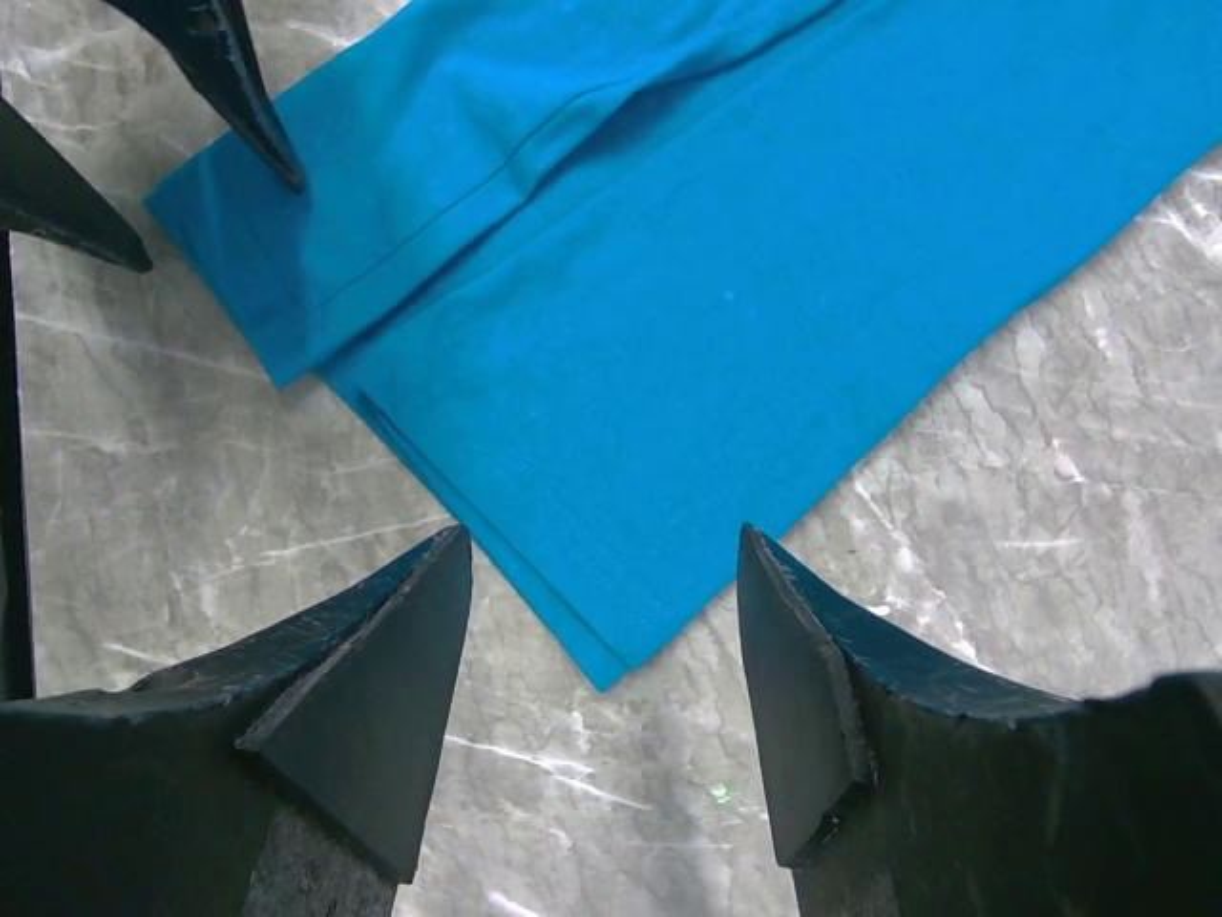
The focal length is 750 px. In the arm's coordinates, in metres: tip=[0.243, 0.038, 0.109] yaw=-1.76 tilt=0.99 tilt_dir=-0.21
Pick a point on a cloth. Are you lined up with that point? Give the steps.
Cloth: at (631, 262)
Where the gripper would land if lowered straight down: (605, 545)
Offset right in the image ≈ 0.009 m
Offset up in the image ≈ 0.098 m
Image right, in the arm's axes = (cos(yaw), sin(yaw)) = (cos(-1.76), sin(-1.76)) = (-0.188, -0.982)
Image up, in the arm's axes = (-sin(yaw), cos(yaw)) = (0.982, -0.188)
Move = offset right × image right + offset up × image up = 0.009 × (-0.188, -0.982) + 0.098 × (0.982, -0.188) = (0.095, -0.027) m
New position = tip + move = (0.243, 0.038) + (0.095, -0.027) = (0.338, 0.011) m
Distance to move = √(0.095² + (-0.027)²) = 0.099 m
Lined up (within 0.02 m)? 0.099 ≥ 0.02, so no
